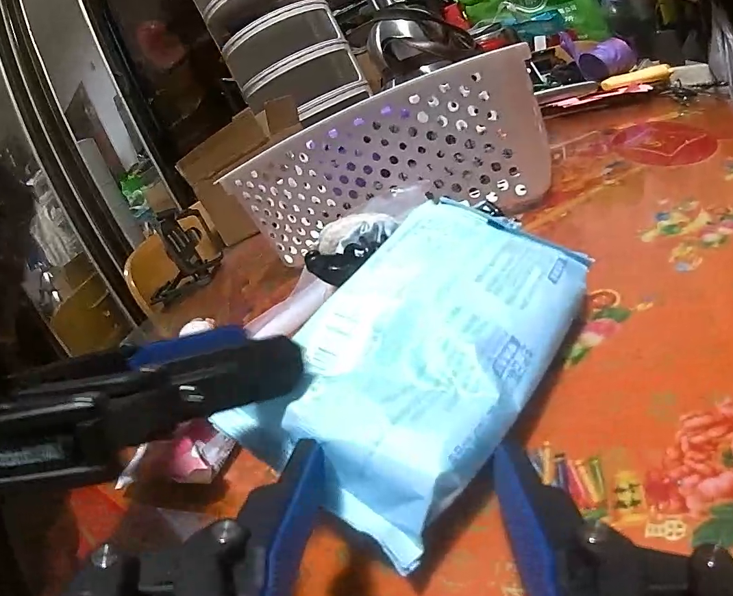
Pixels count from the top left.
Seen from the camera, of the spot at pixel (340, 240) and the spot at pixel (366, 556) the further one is the spot at pixel (340, 240).
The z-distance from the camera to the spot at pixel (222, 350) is 13 centimetres.
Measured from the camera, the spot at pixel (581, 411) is 14 centimetres away.
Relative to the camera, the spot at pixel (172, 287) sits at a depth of 65 centimetres.
